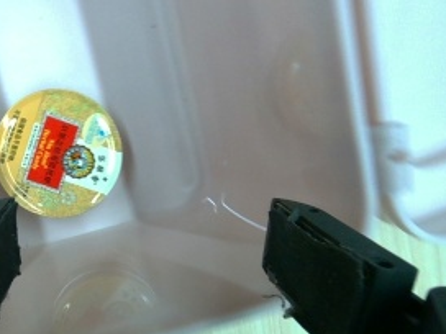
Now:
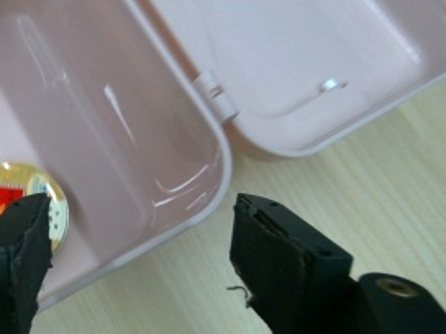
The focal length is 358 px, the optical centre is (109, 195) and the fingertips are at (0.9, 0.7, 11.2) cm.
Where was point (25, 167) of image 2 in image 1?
[85, 102]
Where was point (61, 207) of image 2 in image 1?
[116, 158]
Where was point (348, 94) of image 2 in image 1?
out of view
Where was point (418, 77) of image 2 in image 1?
out of view
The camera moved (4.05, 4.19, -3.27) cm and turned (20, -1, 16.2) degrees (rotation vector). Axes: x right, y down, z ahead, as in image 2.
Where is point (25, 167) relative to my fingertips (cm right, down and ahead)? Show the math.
Same point in image 1: (85, 102)
Lens distortion: small
Without the rotation = (85, 102) rotated by (-20, 1, -16.2) degrees = (85, 237)
Parallax in y = 237 - 167 = 70 px
Pixels from centre = 237 - 195 = 42 px
Depth = (focal length * move down - pixels from centre * move ahead) / parallax = (358 * 4.19 - 42 * (-3.27)) / 70 = (1500.02 - (-137.34)) / 70 = 1637.36 / 70 = 23.4 cm
Right of the camera = (x - centre x) * depth / focal length = (25 - 109) * 23.4 / 358 = -5.5 cm
Down from the camera = (y - centre y) * depth / focal length = (167 - 195) * 23.4 / 358 = -1.8 cm
From the fingertips = (right, down, depth) - fingertips = (-5.5, -1.8, 23.4) - (0.9, 0.7, 11.2) = (-6.4, -2.5, 12.2) cm
Between the fingers? no
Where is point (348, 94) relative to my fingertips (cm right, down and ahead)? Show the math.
Same point in image 1: out of view, so can't triangulate
Depth ~ 17.5 cm
Right of the camera = (x - centre x) * depth / focal length = (348 - 109) * 17.5 / 358 = 11.7 cm
Down from the camera = (y - centre y) * depth / focal length = (94 - 195) * 17.5 / 358 = -4.9 cm
From the fingertips = (right, down, depth) - fingertips = (11.7, -4.9, 17.5) - (0.9, 0.7, 11.2) = (10.8, -5.6, 6.3) cm
Between the fingers? no
